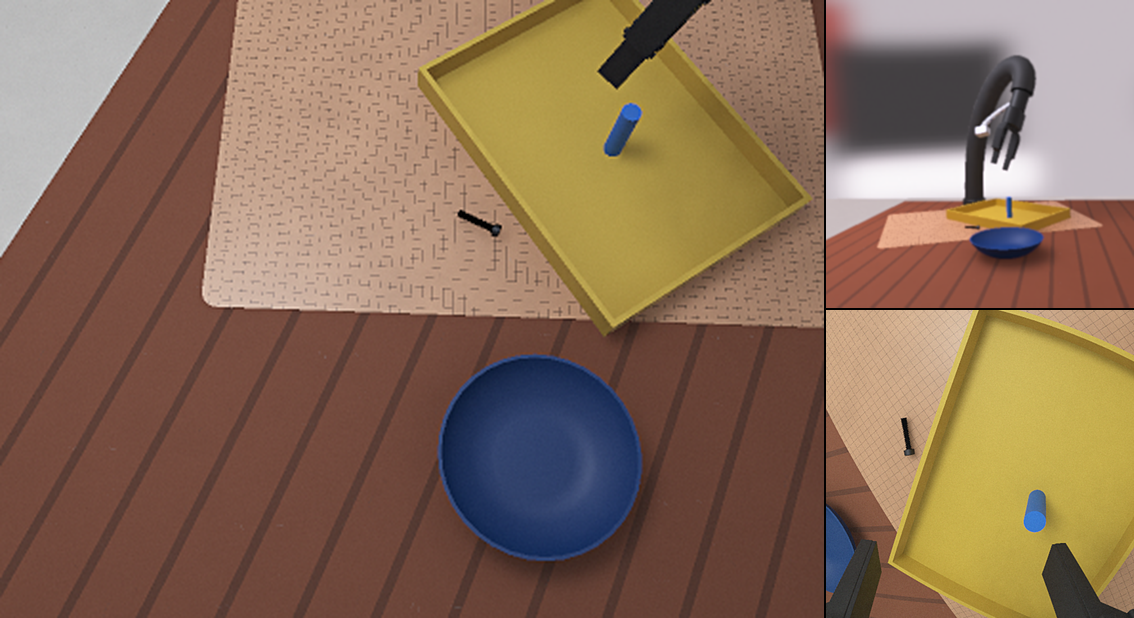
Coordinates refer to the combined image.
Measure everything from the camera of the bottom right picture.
Ranking the tray at pixel <1048, 440> and the cylinder at pixel <1035, 511> by depth, the farther comes out as the tray.
Ranking pixel <1012, 349> and the bolt at pixel <907, 438> by depth, the farther comes out as the bolt at pixel <907, 438>.
Ranking pixel <917, 561> and pixel <1064, 510> by depth, the farther comes out as pixel <917, 561>.
The distance between the lens and pixel <1020, 562> is twenty-eight centimetres.
The distance from the camera to pixel <934, 509> is twenty-nine centimetres.
As the crow flies, the bolt at pixel <907, 438> to the cylinder at pixel <1035, 511> is sixteen centimetres.
Pixel <1008, 513> is at a depth of twenty-seven centimetres.
The distance between the camera and pixel <981, 592> comes out to thirty centimetres.
